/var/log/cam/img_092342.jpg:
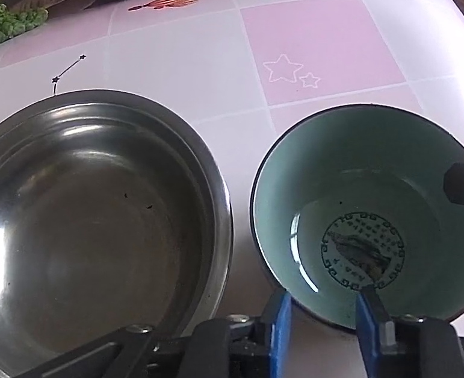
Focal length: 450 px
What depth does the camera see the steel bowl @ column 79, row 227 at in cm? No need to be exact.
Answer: 23
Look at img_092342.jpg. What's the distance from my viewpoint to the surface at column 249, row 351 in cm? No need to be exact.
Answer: 10
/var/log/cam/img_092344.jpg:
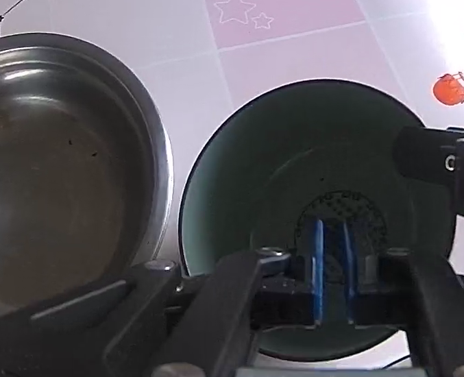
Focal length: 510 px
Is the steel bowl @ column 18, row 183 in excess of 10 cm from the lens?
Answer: Yes.
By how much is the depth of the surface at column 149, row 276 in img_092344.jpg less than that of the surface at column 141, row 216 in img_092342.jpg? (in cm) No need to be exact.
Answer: 13
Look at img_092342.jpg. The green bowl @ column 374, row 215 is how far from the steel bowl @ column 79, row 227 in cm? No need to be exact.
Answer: 15
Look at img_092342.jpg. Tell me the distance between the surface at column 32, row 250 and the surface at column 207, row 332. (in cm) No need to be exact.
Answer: 17
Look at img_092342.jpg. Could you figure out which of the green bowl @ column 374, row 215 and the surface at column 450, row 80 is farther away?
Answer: surface at column 450, row 80
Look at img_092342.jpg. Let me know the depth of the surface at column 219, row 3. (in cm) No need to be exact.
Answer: 31
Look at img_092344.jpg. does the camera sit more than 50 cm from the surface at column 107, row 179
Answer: No.
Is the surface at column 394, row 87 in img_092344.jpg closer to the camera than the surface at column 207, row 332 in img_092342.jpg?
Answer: No.
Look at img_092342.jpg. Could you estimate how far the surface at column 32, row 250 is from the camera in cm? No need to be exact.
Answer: 22
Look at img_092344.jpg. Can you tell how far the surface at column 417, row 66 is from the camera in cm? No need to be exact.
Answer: 27
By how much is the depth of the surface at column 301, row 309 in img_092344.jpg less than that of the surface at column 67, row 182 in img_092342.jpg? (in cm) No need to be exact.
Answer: 14
